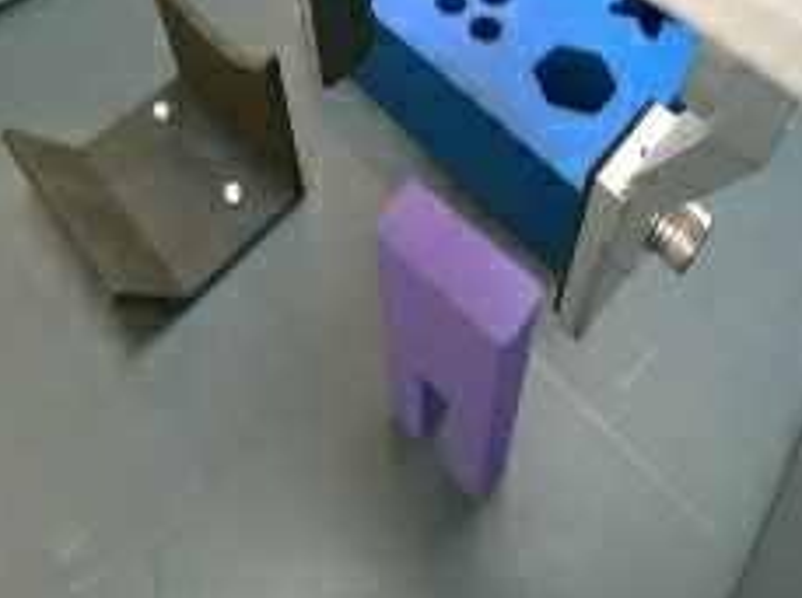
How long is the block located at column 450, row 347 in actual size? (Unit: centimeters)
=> About 10.2 cm.
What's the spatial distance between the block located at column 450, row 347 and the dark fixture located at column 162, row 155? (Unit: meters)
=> I get 0.227 m.
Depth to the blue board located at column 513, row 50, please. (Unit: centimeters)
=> It's roughly 29.2 cm from the lens.
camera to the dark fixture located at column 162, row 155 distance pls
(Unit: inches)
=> I'd estimate 12.6 in.
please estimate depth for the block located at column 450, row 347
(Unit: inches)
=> It's roughly 7.0 in from the lens.
